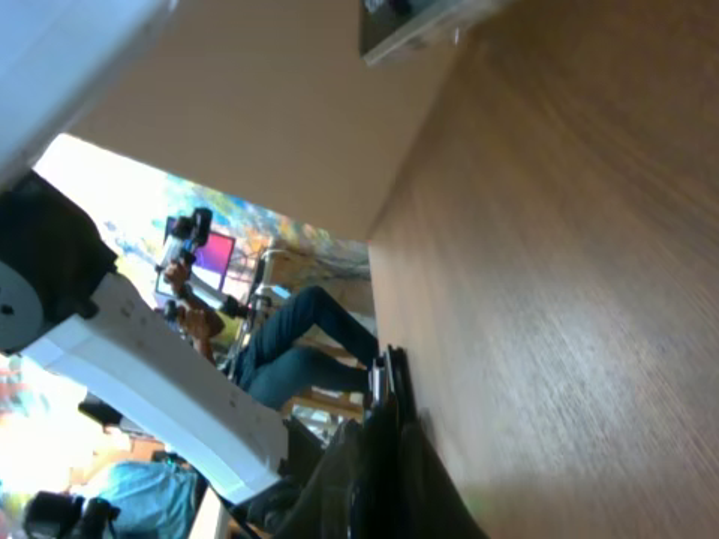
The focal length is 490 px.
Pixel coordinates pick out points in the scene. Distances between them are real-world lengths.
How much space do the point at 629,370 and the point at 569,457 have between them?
0.070m

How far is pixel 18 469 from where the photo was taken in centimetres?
271.5

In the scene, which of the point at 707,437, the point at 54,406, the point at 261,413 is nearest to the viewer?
the point at 707,437

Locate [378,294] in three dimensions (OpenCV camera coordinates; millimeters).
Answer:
(31, 38, 759)

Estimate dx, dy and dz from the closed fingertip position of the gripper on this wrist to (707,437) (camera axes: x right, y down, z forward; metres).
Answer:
(0.165, 0.048, 0.131)

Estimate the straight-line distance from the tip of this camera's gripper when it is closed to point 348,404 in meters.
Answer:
1.452

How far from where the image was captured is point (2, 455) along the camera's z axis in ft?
8.771

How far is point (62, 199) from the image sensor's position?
13.00 inches

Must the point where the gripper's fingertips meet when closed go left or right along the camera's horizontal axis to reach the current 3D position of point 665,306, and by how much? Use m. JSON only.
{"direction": "right", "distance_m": 0.171}

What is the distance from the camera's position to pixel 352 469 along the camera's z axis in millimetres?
72

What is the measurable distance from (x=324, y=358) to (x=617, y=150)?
49.10 inches

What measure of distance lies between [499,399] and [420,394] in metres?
0.149

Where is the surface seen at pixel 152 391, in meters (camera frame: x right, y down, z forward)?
(-0.139, 0.082, 0.337)

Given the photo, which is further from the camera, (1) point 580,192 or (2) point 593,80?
(2) point 593,80

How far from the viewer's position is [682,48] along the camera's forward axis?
0.310 metres

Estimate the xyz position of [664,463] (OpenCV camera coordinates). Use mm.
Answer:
(160, 102, 243)

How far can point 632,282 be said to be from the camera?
296 mm

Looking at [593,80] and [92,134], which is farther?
[92,134]

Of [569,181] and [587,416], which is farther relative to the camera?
[569,181]

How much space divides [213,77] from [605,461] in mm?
676

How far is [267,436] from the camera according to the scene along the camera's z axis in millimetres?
406

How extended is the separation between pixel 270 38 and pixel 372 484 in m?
0.718

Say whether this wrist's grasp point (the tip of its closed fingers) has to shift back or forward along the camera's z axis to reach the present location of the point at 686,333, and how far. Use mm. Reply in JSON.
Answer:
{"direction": "forward", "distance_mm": 156}

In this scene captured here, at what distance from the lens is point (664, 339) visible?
263 millimetres

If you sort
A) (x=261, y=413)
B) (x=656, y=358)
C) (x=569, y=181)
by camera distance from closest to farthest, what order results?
(x=656, y=358) < (x=569, y=181) < (x=261, y=413)

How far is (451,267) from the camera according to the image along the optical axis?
1.790 ft

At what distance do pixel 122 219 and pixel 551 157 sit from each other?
1880mm
